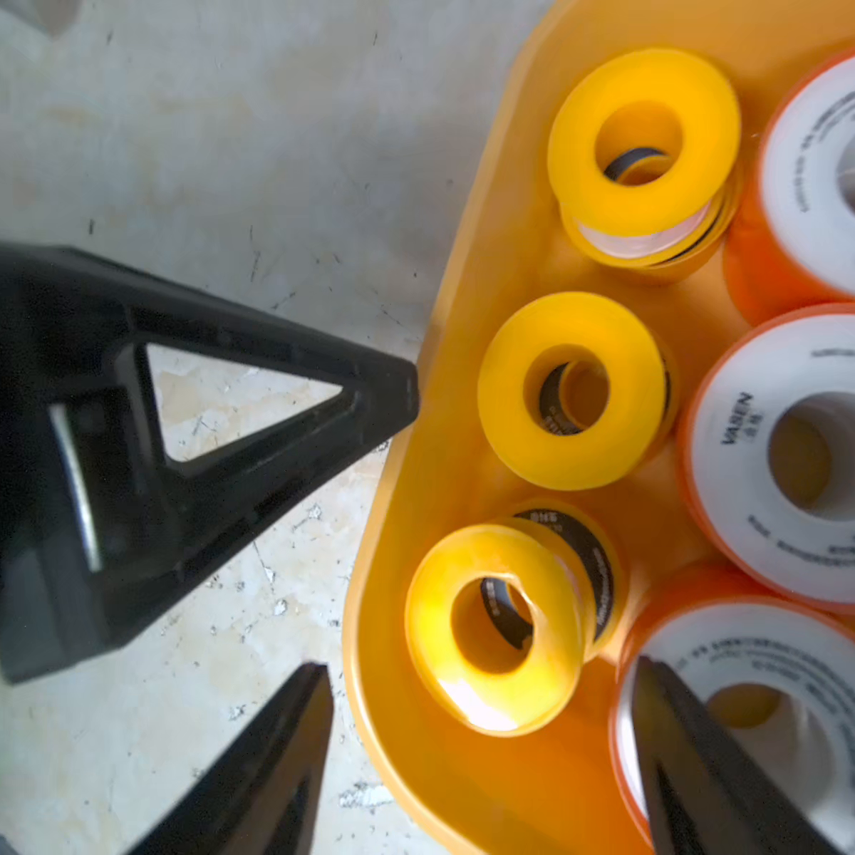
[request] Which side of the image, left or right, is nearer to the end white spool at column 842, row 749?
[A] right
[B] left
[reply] A
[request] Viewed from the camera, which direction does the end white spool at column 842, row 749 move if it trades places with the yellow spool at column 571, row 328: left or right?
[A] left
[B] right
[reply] A
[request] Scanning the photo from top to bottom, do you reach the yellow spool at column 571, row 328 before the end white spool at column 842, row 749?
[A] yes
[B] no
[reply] A
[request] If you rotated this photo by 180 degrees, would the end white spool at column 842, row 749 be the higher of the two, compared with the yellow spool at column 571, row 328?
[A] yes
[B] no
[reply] A
